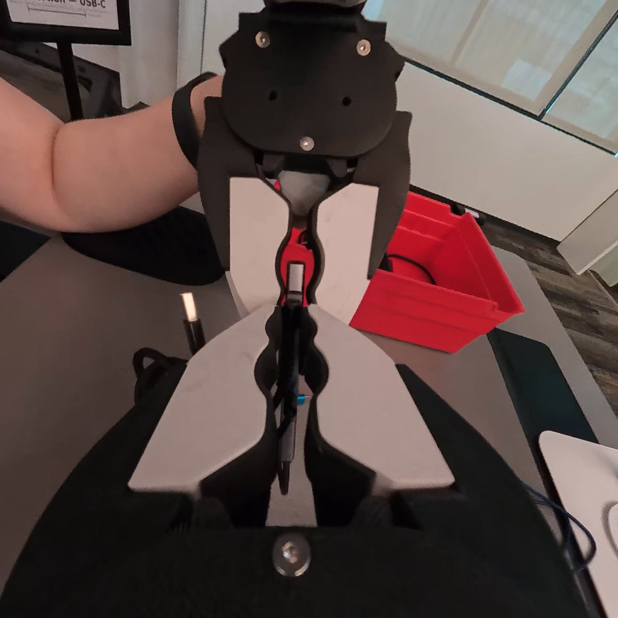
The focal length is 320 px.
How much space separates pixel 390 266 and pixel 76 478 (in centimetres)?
36.3

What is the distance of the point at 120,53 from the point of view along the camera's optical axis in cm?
202.9

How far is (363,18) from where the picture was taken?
138 millimetres

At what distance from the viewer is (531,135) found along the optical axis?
2.571 meters

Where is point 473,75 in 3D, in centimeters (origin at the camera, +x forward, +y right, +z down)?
(241.4, 113.8, -161.0)

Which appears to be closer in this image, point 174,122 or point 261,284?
point 261,284

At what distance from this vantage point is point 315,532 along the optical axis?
0.051m

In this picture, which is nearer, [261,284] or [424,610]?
[424,610]

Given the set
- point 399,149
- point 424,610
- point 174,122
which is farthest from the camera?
point 174,122

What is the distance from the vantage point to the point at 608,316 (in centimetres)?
249.0

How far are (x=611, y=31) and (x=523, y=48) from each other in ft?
1.622

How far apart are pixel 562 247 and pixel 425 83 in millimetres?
1932

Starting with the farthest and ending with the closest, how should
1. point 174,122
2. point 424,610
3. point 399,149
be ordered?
point 174,122
point 399,149
point 424,610

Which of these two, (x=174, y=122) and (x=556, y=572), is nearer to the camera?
(x=556, y=572)

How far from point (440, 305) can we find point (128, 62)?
2.684m

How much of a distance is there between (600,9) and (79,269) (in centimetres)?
326.1

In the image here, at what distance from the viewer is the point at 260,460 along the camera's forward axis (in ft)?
0.225

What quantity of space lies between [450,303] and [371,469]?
12.80 inches

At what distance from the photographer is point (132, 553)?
0.155ft

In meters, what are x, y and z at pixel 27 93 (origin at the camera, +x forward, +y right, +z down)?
(1.959, -1.688, -1.282)

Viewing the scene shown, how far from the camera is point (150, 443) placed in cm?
6.9

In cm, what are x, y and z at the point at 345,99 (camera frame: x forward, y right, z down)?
(14.2, 1.5, -8.7)

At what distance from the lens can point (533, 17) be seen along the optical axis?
221.3 cm
